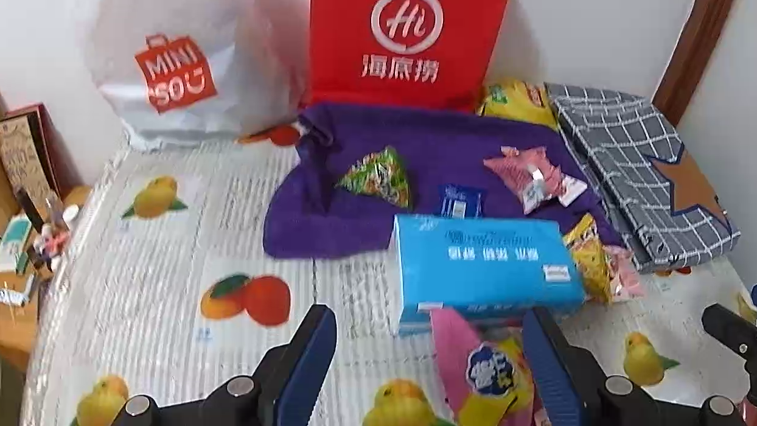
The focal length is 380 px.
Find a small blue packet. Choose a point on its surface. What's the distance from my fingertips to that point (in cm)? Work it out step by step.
Where the fingertips would meet: at (428, 314), depth: about 13.1 cm
Small blue packet: at (460, 202), depth: about 39.3 cm
Ahead = object depth - fingertip depth = 39.3 - 13.1 = 26.2 cm
Right of the fingertips: about 3.3 cm
Down from the fingertips: about -5.0 cm
Total distance = sqrt(ahead^2 + right^2 + down^2) = sqrt(26.2^2 + 3.3^2 + (-5.0)^2) = 26.9 cm
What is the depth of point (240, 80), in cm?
36.6
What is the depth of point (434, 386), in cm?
27.2
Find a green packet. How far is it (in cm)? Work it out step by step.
Location: (379, 174)
Edges: (373, 195), (388, 146)
Span in pixels = sqrt((388 - 373)^2 + (195 - 146)^2) = 51 px
Actual span: about 5.3 cm
Depth = focal length * actual span / span in pixels = 380 * 5.3 / 51 = 39.5 cm
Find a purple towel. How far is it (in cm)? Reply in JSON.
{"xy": [314, 218], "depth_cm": 32.0}
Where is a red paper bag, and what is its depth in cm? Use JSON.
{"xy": [406, 1], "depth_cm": 37.6}
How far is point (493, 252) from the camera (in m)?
0.299
